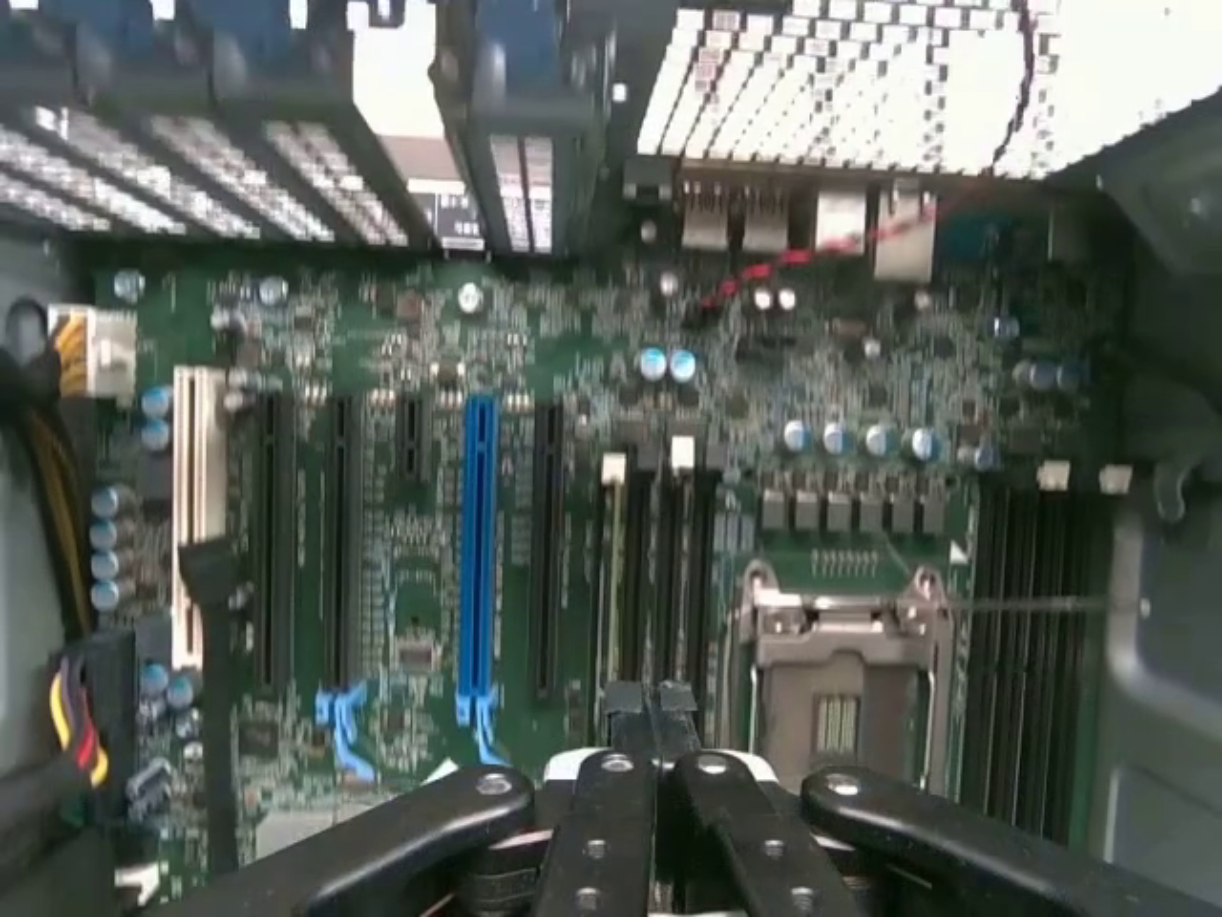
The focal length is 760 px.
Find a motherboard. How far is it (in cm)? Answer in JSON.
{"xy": [503, 488], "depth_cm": 23.2}
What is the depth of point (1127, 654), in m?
0.244
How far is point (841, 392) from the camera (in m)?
0.239
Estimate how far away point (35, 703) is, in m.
0.210
